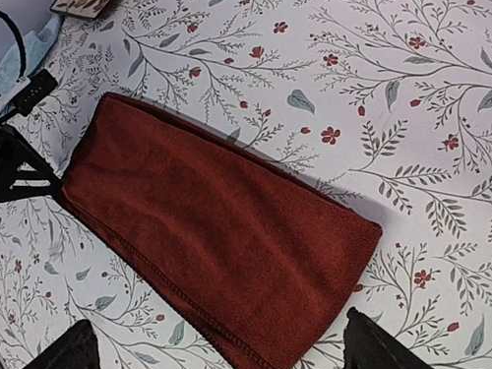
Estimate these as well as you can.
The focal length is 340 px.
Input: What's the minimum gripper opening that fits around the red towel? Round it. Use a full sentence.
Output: The span of the red towel from edge to edge is 6 inches.
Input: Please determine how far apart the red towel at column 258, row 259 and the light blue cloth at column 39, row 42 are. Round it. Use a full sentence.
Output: The segment joining the red towel at column 258, row 259 and the light blue cloth at column 39, row 42 has a length of 21 inches.
